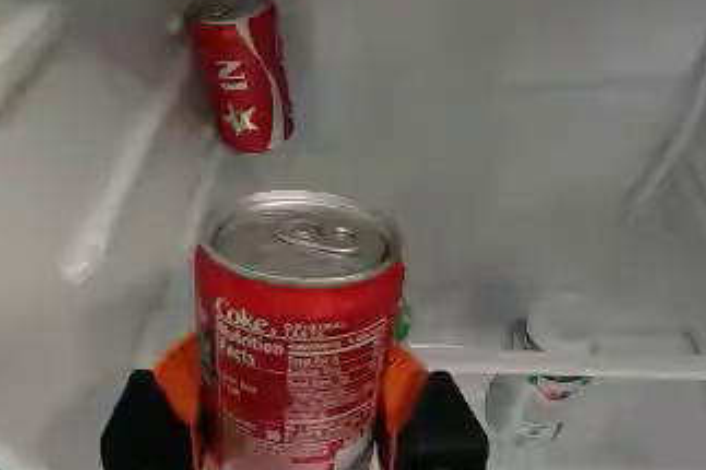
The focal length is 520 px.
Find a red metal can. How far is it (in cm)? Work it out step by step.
Position in the image: (298, 267)
Opposite edges: (202, 369), (383, 369)
Apparent size = 383 − 202 = 181 px
Physical size ≈ 5.2 cm
Depth = focal length × physical size ÷ apparent size = 520 × 5.2 ÷ 181 = 14.9 cm
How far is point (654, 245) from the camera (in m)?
0.457
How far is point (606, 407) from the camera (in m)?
0.380
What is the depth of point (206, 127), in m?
0.387
